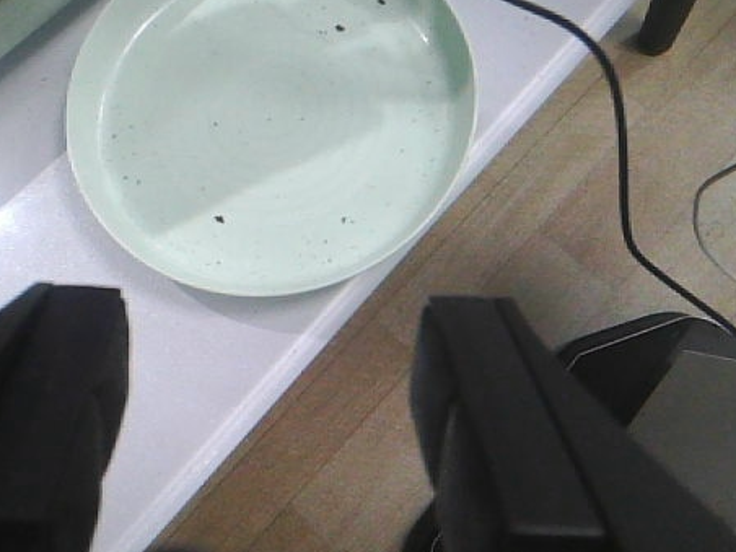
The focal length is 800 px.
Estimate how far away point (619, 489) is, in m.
0.08
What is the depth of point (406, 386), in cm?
102.7
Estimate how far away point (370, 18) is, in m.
0.38
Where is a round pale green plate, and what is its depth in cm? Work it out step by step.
Location: (269, 116)
Edges: (67, 109), (474, 109)
Size in pixels = 474 − 67 = 407 px
Actual size ≈ 18.4 cm
Distance from the camera = focal length × actual size ÷ size in pixels = 800 × 18.4 ÷ 407 = 36.2 cm
